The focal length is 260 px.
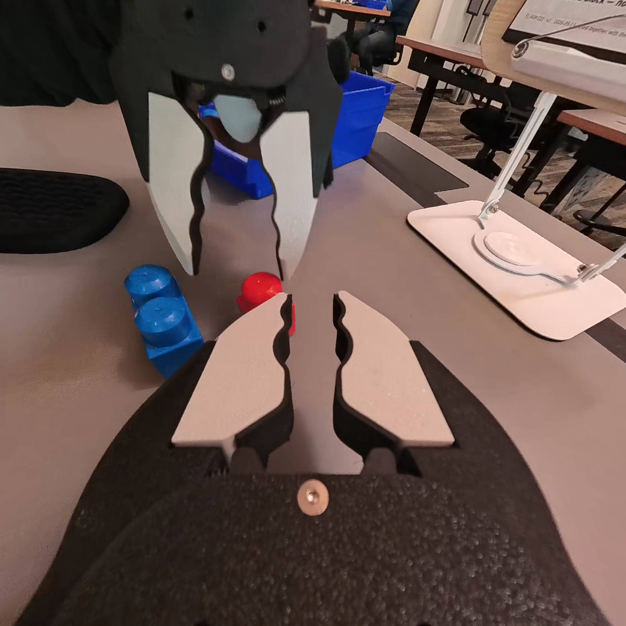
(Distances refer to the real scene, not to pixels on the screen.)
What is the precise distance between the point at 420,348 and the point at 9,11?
274 millimetres

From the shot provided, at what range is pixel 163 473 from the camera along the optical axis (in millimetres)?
56

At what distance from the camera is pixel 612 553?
149 mm

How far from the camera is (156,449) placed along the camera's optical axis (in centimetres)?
6.1

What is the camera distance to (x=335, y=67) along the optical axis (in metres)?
0.181

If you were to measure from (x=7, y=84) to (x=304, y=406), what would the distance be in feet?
0.957

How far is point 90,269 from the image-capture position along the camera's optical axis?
24.1 cm

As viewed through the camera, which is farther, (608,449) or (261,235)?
(261,235)

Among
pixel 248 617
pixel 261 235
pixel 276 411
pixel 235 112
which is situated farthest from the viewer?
pixel 261 235

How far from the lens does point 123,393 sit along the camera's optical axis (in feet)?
0.576

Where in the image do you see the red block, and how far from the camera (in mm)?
(260, 291), 170 mm

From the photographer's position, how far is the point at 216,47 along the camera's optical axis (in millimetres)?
116

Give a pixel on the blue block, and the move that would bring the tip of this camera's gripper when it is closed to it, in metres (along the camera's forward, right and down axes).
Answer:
[159, 318], offset (0.004, -0.087, 0.012)

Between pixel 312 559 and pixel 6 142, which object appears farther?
pixel 6 142

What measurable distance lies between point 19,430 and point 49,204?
8.96 inches

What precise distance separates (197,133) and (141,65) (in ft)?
0.108

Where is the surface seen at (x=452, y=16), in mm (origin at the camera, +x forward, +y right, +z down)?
(3667, 1946, -4140)

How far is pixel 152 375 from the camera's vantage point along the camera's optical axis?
185 millimetres

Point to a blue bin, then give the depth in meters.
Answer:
(355, 115), 0.381 meters

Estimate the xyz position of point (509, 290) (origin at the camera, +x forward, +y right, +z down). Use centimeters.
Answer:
(27.9, 20.9, -2.4)
